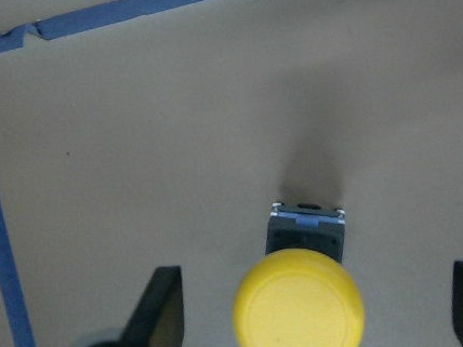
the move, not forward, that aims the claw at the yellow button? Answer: 5 millimeters to the left, 7 millimeters down.
